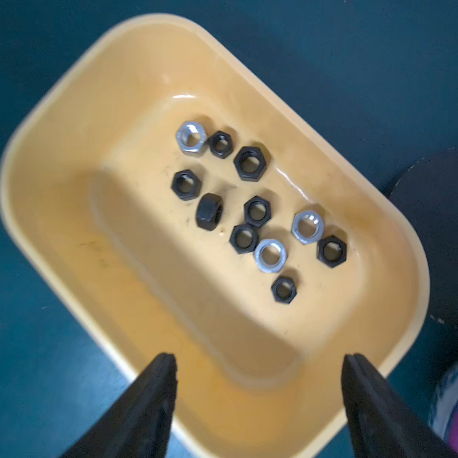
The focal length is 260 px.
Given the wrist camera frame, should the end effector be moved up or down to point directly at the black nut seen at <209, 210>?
Up.
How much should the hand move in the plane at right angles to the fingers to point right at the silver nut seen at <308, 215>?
0.041m to the right, then 0.008m up.
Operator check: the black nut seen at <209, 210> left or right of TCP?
Left.
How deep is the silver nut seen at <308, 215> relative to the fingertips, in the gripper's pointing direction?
About 0.112m.
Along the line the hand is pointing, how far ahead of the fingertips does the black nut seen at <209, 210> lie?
About 0.110m.
